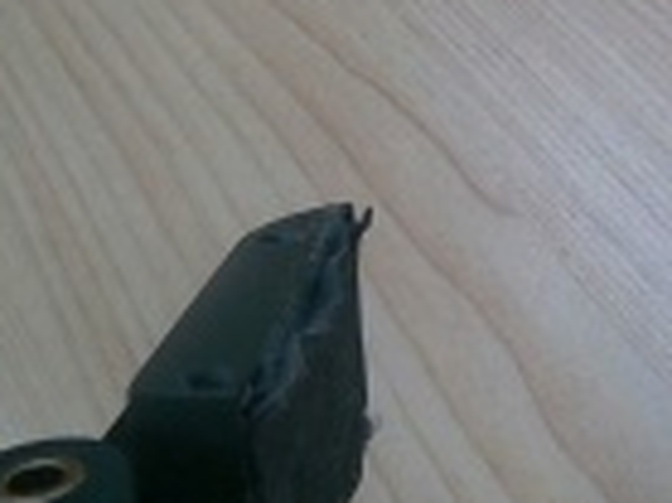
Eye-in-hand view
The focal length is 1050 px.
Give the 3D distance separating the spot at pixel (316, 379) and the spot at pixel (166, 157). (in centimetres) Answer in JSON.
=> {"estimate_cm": 15.4}
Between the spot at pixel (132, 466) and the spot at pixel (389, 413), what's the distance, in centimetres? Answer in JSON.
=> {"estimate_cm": 11.4}
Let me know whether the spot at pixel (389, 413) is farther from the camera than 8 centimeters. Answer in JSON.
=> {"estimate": true}
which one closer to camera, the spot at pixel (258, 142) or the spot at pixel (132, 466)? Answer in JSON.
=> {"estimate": "spot at pixel (132, 466)"}
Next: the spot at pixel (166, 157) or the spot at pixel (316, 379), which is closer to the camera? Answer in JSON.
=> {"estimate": "spot at pixel (316, 379)"}
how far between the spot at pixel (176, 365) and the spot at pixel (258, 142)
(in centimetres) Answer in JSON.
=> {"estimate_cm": 15.0}
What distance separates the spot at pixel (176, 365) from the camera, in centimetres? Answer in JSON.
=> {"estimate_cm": 7.4}
